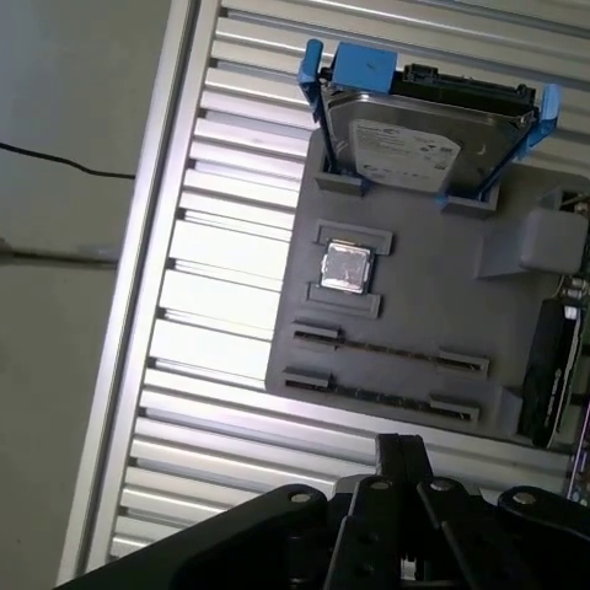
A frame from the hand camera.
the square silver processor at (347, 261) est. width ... 3.5 centimetres
